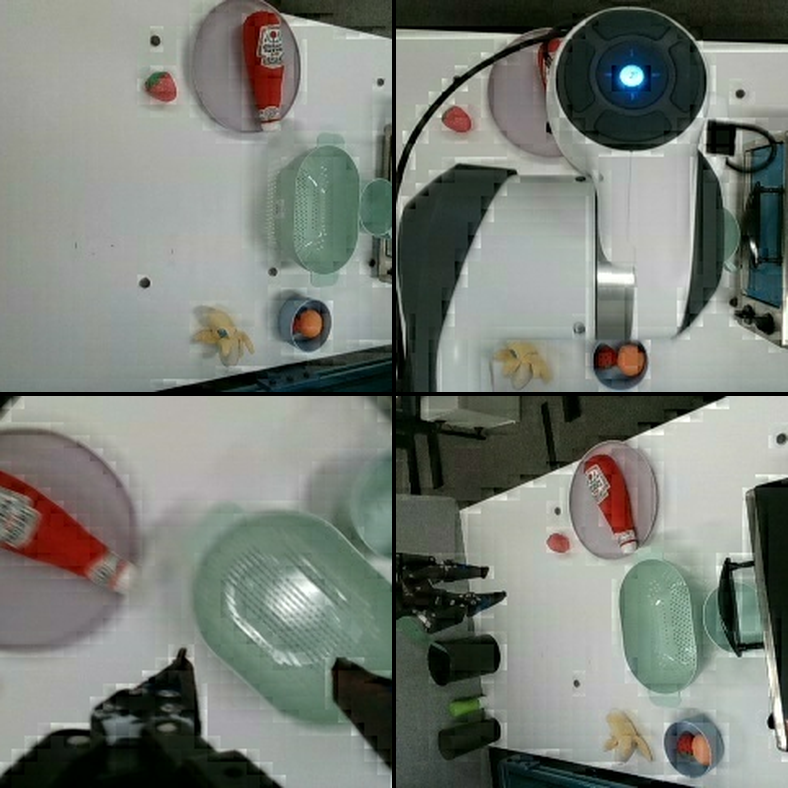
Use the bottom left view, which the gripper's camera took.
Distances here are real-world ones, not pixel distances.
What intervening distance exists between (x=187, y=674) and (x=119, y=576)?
1.304ft

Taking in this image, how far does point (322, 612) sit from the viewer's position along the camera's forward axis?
22.11 inches

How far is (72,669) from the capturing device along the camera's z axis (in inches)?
22.57

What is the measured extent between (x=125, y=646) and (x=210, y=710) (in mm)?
122

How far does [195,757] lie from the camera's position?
0.09 m

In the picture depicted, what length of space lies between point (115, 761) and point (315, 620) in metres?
0.48

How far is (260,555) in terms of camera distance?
1.824ft

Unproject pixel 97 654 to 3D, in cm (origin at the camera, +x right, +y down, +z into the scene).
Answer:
(-11.4, 7.2, 57.5)

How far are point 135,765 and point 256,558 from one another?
465mm

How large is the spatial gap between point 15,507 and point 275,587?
0.29 meters

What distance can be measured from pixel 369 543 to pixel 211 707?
25.7cm

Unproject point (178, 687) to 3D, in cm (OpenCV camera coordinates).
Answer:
(-0.5, 2.6, 13.6)

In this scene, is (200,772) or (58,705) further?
(58,705)

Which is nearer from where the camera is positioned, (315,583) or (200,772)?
(200,772)

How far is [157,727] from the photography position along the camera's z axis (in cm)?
11.0

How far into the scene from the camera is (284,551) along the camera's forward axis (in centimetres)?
55.6

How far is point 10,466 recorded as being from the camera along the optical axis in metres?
0.55

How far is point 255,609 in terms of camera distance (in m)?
0.56

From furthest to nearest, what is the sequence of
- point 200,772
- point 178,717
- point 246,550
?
point 246,550 > point 178,717 > point 200,772

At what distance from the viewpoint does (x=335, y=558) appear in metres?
0.55

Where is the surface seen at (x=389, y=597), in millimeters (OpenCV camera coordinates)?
(209, 6, 559)

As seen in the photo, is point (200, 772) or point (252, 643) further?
point (252, 643)

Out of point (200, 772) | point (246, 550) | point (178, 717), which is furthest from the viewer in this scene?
point (246, 550)
